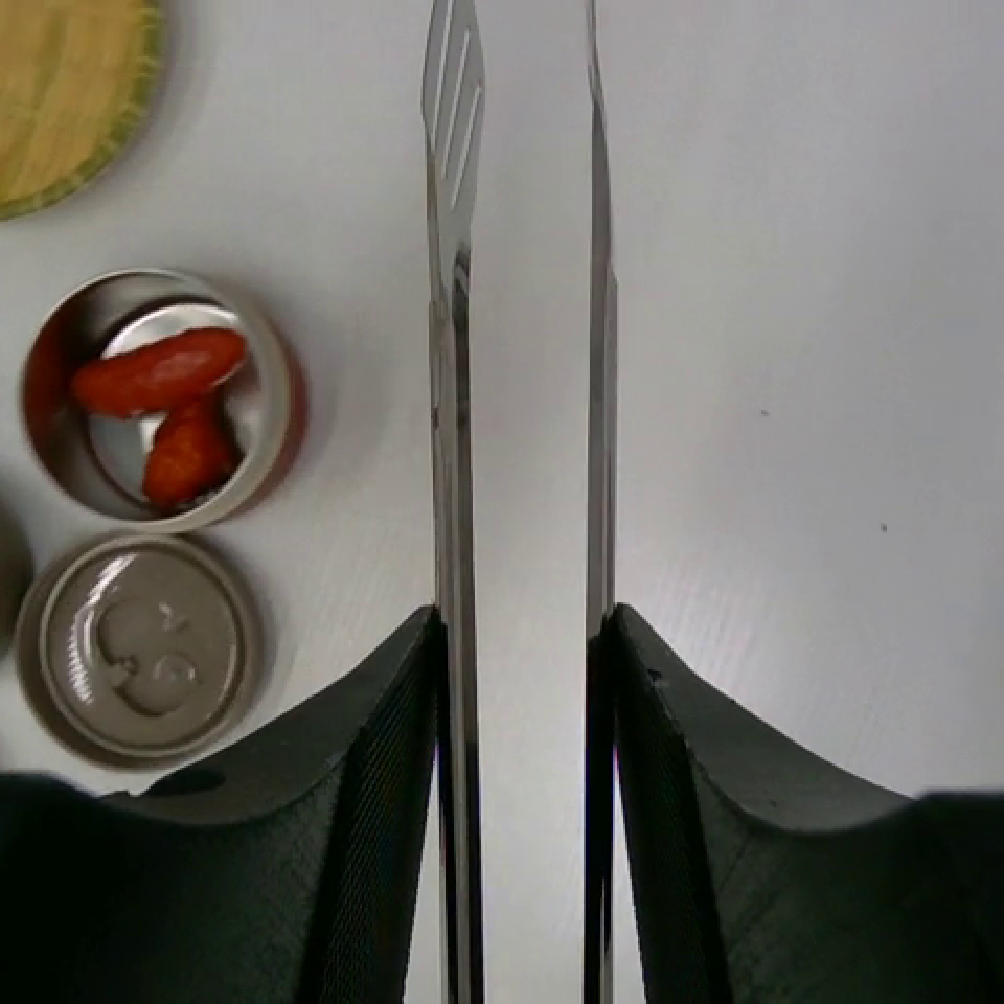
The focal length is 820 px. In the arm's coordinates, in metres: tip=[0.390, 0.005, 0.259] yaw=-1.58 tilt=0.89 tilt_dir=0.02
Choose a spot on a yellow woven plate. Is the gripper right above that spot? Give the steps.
Yellow woven plate: pixel (1, 95)
Where the gripper would land: (547, 560)
Offset right in the picture: about -0.267 m
Offset up in the picture: about 0.223 m
Picture right, in the arm's axes = (cos(yaw), sin(yaw)) = (cos(-1.58), sin(-1.58)) = (-0.009, -1.000)
Picture up, in the arm's axes = (-sin(yaw), cos(yaw)) = (1.000, -0.009)
Move = offset right * picture right + offset up * picture up = -0.267 * (-0.009, -1.000) + 0.223 * (1.000, -0.009) = (0.225, 0.265) m
New position = tip + move = (0.390, 0.005) + (0.225, 0.265) = (0.615, 0.270) m
Length of the move = sqrt(0.225^2 + 0.265^2) = 0.348 m
Lined up (within 0.02 m)? 0.348 >= 0.02, so no
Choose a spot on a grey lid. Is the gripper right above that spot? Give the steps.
Grey lid: pixel (137, 651)
Where the gripper would land: (547, 560)
Offset right in the picture: about -0.201 m
Offset up in the picture: about -0.046 m
Picture right, in the arm's axes = (cos(yaw), sin(yaw)) = (cos(-1.58), sin(-1.58)) = (-0.009, -1.000)
Picture up, in the arm's axes = (-sin(yaw), cos(yaw)) = (1.000, -0.009)
Move = offset right * picture right + offset up * picture up = -0.201 * (-0.009, -1.000) + (-0.046) * (1.000, -0.009) = (-0.044, 0.201) m
New position = tip + move = (0.390, 0.005) + (-0.044, 0.201) = (0.346, 0.206) m
Length of the move = sqrt((-0.044)^2 + 0.201^2) = 0.206 m
Lined up (within 0.02 m)? 0.206 >= 0.02, so no
